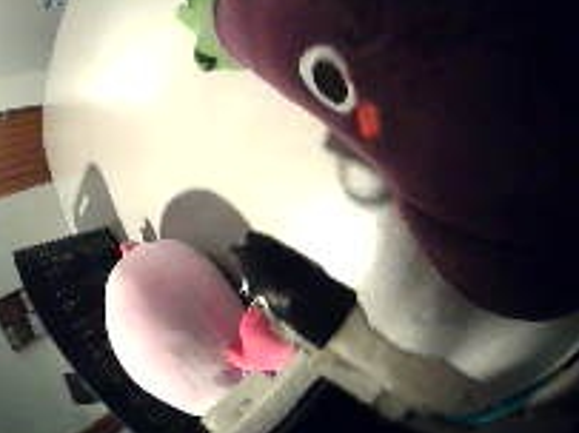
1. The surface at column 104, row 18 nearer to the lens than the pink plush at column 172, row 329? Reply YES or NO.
NO
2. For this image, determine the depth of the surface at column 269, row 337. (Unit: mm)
96 millimetres
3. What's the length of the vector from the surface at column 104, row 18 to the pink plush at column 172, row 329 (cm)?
30.6 centimetres
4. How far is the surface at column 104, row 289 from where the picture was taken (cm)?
20.1 centimetres
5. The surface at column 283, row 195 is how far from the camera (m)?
0.114 metres
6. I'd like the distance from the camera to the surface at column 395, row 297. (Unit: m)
0.111 metres
